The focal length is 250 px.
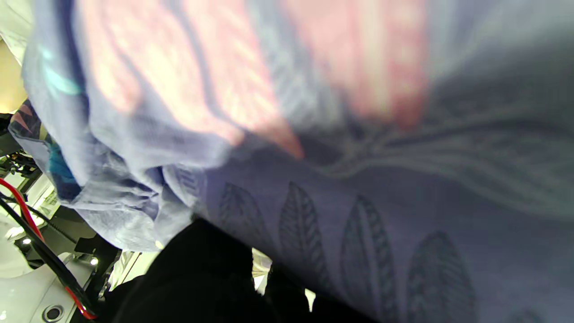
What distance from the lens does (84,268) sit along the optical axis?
211 mm

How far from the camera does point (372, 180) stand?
0.203ft

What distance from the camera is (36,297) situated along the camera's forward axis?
179mm

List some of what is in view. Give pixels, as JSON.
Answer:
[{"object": "pillowcase", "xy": [359, 215]}]

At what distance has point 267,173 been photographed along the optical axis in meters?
0.071

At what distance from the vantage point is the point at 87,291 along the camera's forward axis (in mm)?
204

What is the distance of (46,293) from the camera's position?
0.183 m
